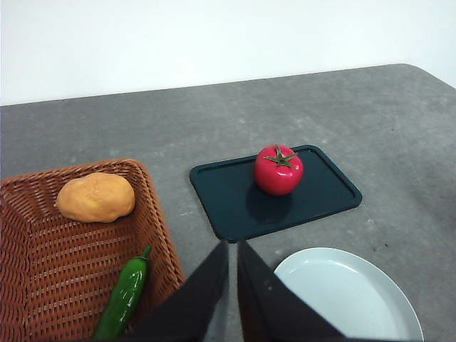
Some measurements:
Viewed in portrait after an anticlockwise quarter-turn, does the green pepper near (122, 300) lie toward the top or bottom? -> Bottom
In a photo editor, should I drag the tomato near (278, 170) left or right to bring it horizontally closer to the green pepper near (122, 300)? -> Left
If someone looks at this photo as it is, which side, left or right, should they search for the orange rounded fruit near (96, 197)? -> Left
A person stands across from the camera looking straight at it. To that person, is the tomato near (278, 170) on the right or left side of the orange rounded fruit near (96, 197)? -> Left
